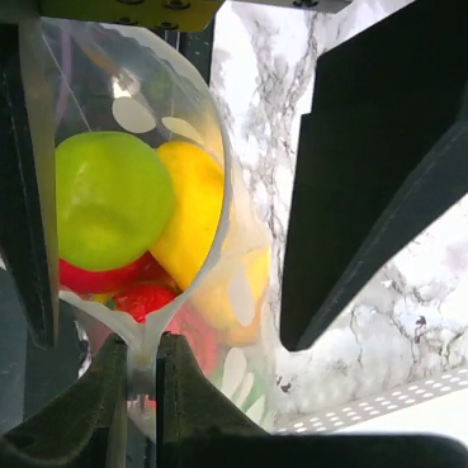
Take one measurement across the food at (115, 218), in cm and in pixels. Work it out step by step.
Real span ≈ 6.7 cm
Edge pixels: (115, 132), (115, 268)
Span in pixels = 268 − 132 = 136 px
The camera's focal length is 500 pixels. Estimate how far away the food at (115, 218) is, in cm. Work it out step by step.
Depth = focal length × real span / span in pixels = 500 × 6.7 / 136 = 24.6 cm
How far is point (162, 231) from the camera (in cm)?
26.1
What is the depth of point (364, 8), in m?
0.449
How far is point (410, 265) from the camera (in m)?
0.449
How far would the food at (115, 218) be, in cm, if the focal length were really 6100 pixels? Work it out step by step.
Depth = focal length × real span / span in pixels = 6100 × 6.7 / 136 = 300.5 cm
